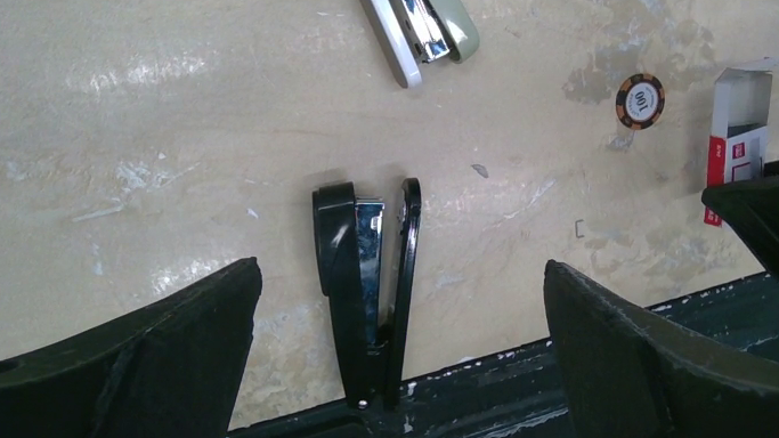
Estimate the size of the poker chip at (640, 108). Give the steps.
Real size ≈ 3.9 cm
Endpoints: (640, 74), (640, 129)
Apparent size = 129 - 74 = 55 px
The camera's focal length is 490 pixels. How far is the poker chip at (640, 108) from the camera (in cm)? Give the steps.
Distance from the camera = focal length × real size / apparent size = 490 × 3.9 / 55 = 34.7 cm
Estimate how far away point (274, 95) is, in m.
0.283
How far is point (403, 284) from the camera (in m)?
0.303
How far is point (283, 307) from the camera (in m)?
0.313
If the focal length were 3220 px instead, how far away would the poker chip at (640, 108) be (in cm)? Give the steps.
Distance from the camera = focal length × real size / apparent size = 3220 × 3.9 / 55 = 228.3 cm
